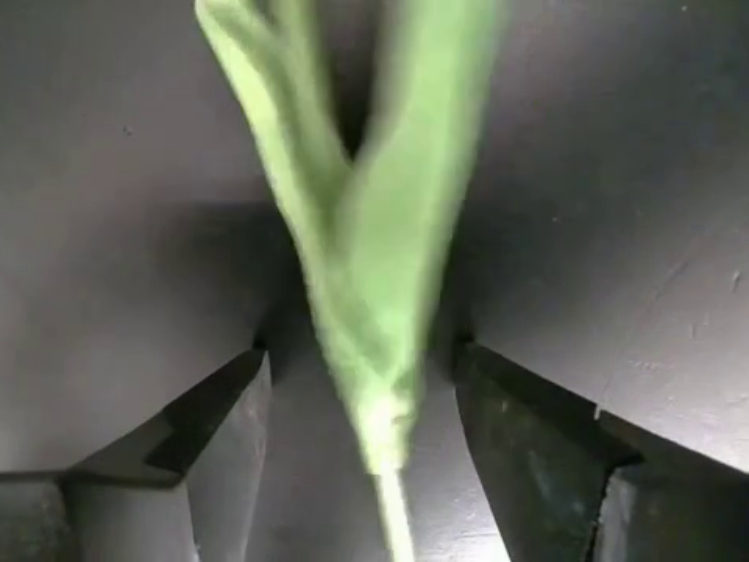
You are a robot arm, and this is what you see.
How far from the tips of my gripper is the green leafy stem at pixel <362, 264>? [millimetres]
26 mm away.
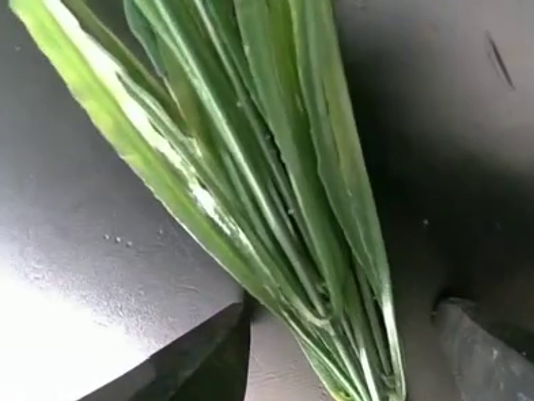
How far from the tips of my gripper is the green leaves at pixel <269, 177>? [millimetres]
43 mm away.
